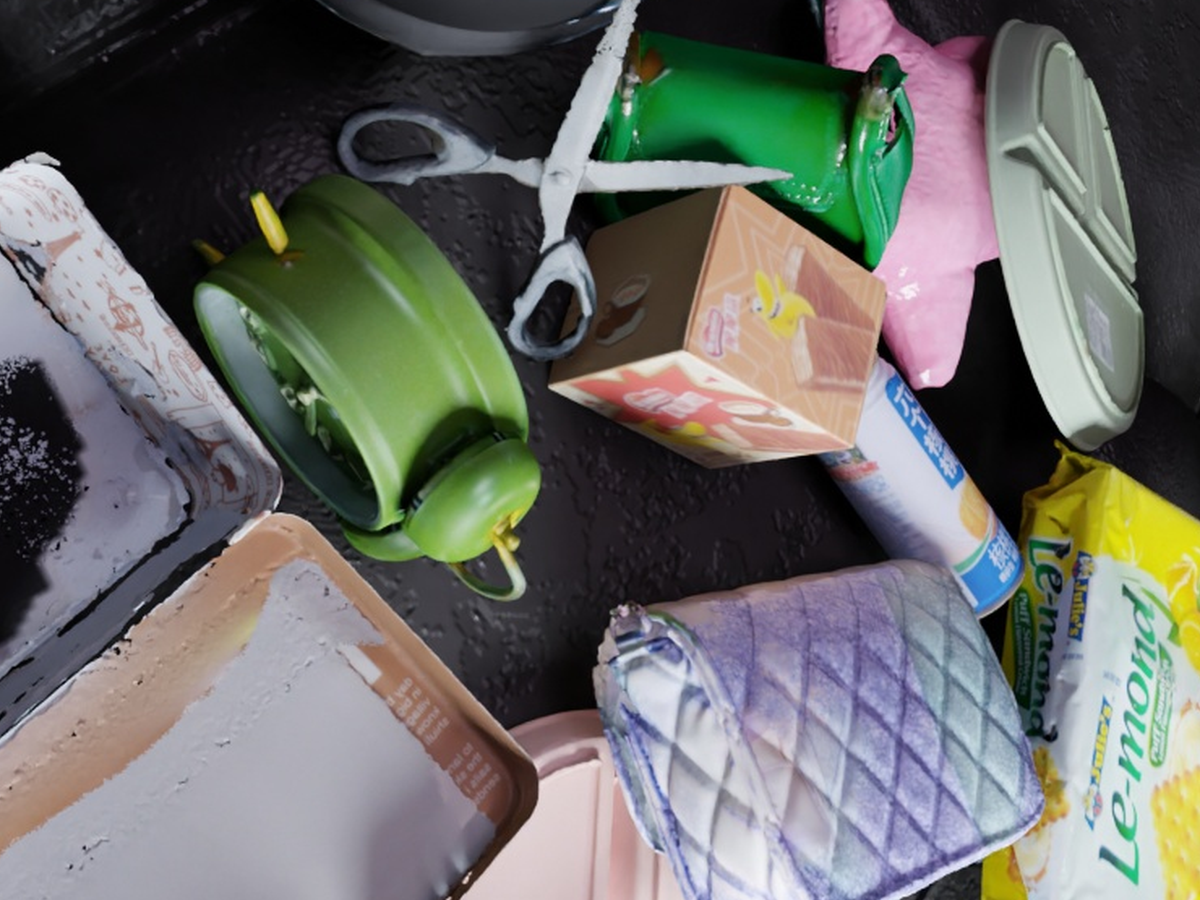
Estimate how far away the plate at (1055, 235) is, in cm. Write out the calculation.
Opposite edges: (1028, 22), (1098, 447)
Actual span ~ 22.5 cm
Span in the image = sqrt((1098 - 1028)**2 + (447 - 22)**2) = 431 px
Focal length ~ 1490 px
Distance = focal length * actual span / span in the image = 1490 * 22.5 / 431 = 77.8 cm
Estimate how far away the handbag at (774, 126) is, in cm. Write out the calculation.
Opposite edges: (625, 61), (910, 177)
Actual span ~ 12.7 cm
Span in the image = sqrt((910 - 625)**2 + (177 - 61)**2) = 308 px
Distance = focal length * actual span / span in the image = 1490 * 12.7 / 308 = 61.4 cm
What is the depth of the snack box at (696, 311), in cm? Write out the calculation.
Opposite edges: (554, 362), (876, 360)
Actual span ~ 13.3 cm
Span in the image = sqrt((876 - 554)**2 + (362 - 360)**2) = 322 px
Distance = focal length * actual span / span in the image = 1490 * 13.3 / 322 = 61.5 cm
